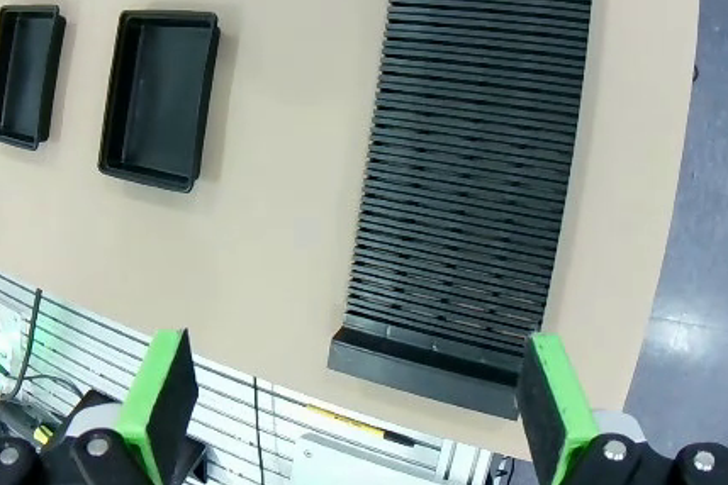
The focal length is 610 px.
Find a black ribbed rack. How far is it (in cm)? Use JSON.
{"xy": [477, 102], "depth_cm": 50.6}
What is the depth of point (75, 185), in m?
0.725
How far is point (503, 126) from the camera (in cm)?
49.8
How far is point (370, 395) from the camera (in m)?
0.573
